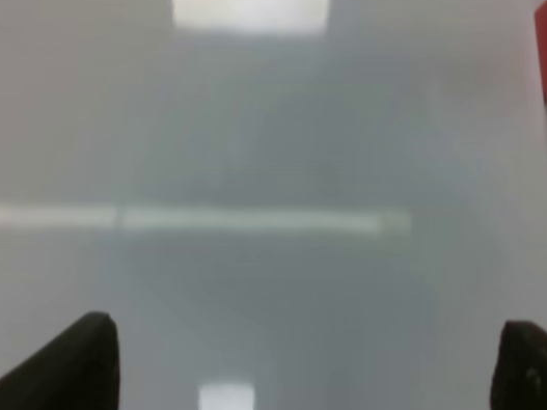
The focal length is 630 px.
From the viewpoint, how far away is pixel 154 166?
0.258 metres

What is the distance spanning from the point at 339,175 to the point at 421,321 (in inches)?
2.69

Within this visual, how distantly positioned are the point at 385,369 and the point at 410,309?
2.6cm

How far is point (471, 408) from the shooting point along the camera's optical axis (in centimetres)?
26.1

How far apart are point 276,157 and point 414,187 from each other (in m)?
0.058

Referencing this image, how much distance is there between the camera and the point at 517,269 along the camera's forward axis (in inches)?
10.26

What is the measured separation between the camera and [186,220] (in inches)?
10.16

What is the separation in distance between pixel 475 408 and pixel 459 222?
0.076 metres

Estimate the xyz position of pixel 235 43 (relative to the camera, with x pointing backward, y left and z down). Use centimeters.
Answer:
(-26.3, 1.6, -6.8)

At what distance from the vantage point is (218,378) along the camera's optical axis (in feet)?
0.853

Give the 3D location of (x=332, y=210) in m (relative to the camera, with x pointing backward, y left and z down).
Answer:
(-0.259, -0.024, 0.002)

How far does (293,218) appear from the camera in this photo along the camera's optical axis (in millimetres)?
258

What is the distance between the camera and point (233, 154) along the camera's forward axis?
0.847 feet

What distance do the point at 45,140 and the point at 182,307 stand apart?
0.087 metres

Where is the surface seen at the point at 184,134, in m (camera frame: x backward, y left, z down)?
(-0.258, 0.037, -0.029)

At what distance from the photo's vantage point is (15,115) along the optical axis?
0.256 m

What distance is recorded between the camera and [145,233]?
258 mm

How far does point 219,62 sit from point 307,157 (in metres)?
0.054
